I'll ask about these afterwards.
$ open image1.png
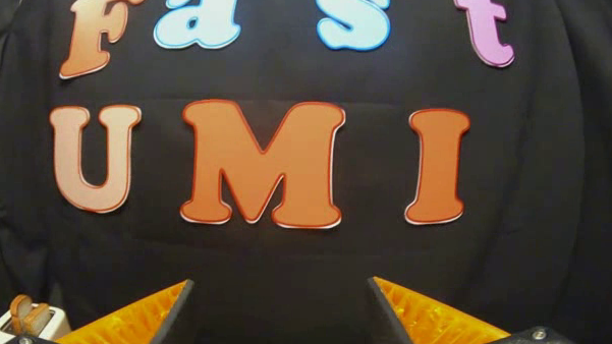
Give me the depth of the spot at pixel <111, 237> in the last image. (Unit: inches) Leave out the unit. 27.8
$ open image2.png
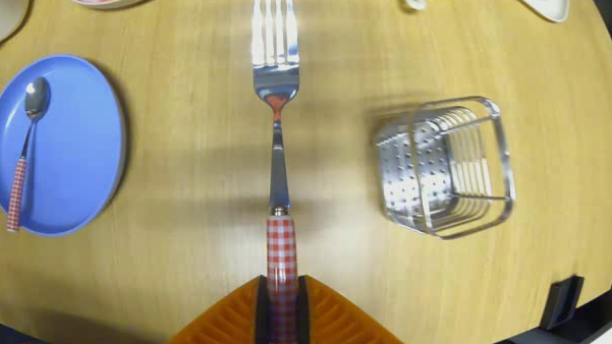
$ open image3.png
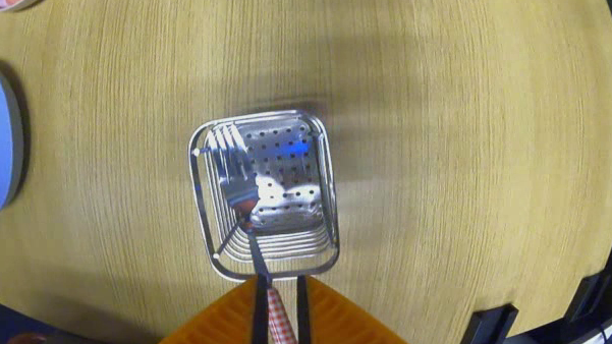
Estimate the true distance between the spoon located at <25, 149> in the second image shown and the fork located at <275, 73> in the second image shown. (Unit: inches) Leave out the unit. 12.1
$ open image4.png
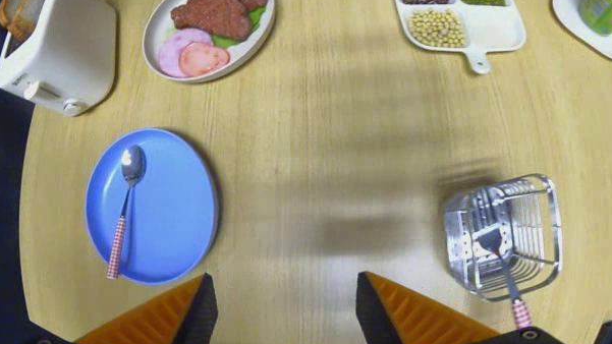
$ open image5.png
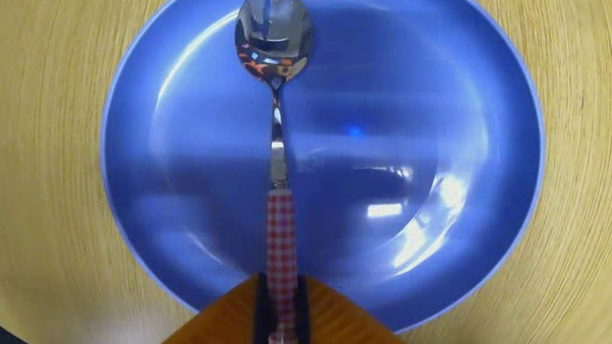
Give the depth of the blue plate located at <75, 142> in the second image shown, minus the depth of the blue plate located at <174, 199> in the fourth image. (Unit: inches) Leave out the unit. -3.3
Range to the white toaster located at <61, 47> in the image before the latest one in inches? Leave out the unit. 12.6
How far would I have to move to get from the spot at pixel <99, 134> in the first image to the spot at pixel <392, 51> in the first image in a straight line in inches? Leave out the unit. 28.4
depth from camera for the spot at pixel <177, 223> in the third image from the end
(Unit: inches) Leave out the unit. 11.0
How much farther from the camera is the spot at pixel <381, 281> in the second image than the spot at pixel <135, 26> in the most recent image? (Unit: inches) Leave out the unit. 5.4
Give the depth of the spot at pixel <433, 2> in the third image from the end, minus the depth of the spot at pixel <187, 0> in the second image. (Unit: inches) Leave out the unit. -2.2
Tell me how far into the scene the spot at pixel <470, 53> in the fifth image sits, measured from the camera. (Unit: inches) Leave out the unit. 5.4
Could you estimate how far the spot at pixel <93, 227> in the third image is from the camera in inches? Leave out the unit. 11.1
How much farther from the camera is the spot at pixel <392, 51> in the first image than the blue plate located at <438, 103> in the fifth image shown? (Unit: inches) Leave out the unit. 20.6
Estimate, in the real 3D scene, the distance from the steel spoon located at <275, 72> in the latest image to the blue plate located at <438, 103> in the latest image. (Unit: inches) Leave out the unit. 3.2
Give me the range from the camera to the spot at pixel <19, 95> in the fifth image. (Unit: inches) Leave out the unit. 6.9
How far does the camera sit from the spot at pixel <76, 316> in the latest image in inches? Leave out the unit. 8.4
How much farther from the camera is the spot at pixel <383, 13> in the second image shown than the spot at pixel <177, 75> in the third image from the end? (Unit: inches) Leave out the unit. 2.0
